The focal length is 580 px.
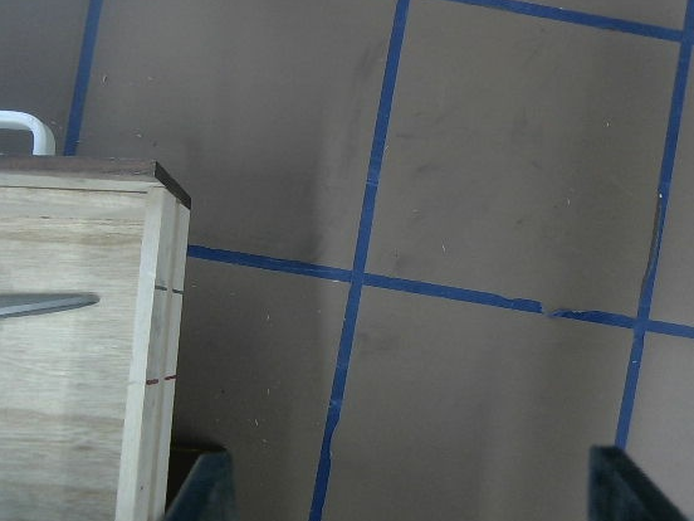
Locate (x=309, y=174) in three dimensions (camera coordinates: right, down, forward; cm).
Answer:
(-3.0, -7.0, 47.3)

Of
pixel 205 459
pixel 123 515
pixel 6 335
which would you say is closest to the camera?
pixel 205 459

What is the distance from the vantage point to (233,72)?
46.9 centimetres

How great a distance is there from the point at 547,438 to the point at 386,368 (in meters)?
0.146

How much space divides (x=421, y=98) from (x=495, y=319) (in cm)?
19.0

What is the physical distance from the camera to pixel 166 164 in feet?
1.550

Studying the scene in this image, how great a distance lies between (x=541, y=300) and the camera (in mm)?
477

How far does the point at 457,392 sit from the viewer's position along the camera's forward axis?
479 millimetres

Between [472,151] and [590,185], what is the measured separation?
0.333ft

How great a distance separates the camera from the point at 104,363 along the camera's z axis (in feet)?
1.191

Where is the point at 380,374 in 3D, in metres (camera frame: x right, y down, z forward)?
(0.027, 0.093, 0.478)

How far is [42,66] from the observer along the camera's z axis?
0.469 meters

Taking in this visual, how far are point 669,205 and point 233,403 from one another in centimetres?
39.3

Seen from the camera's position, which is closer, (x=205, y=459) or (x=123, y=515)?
(x=205, y=459)

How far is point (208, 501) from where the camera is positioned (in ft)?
0.408

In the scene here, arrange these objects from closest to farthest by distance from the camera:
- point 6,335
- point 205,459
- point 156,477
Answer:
point 205,459 → point 156,477 → point 6,335

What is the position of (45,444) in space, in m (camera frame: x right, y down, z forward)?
(-0.181, 0.111, 0.357)

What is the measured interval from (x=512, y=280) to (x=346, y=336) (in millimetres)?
144

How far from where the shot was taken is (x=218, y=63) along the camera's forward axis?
0.469m

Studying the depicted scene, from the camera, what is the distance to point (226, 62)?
469mm

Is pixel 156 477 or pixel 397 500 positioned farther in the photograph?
pixel 397 500

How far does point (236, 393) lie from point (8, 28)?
1.131 ft
